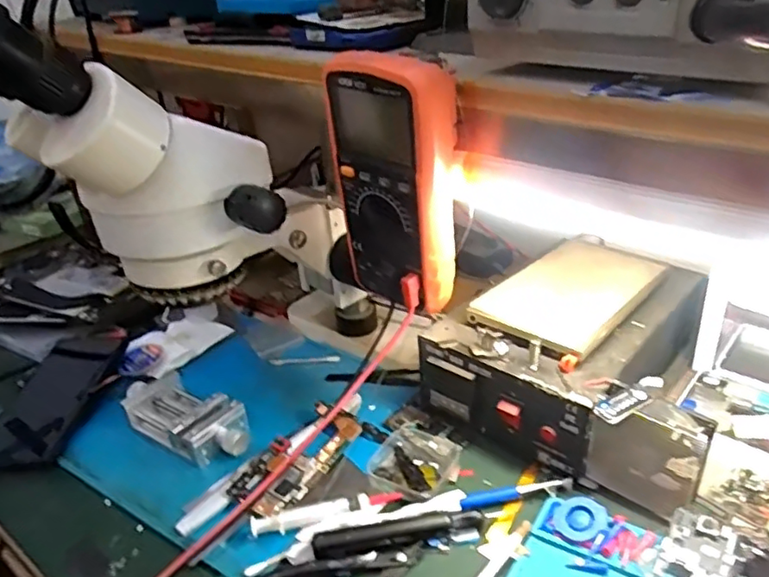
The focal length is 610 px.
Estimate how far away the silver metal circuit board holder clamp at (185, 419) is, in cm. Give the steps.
Endpoints: (128, 387), (247, 450)
True span ≈ 11.9 cm
Apparent span = √((247 − 128)² + (450 − 387)²) = 135 px
Depth = focal length × true span ÷ apparent span = 610 × 11.9 ÷ 135 = 53.8 cm
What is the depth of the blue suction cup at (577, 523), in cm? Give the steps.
Endpoints: (551, 520), (609, 520)
True span ≈ 4.3 cm
Apparent span = 609 − 551 = 58 px
Depth = focal length × true span ÷ apparent span = 610 × 4.3 ÷ 58 = 45.2 cm
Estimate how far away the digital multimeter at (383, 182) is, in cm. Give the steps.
Endpoints: (392, 54), (392, 303)
True span ≈ 18.0 cm
Apparent span = 303 − 54 = 249 px
Depth = focal length × true span ÷ apparent span = 610 × 18.0 ÷ 249 = 44.1 cm
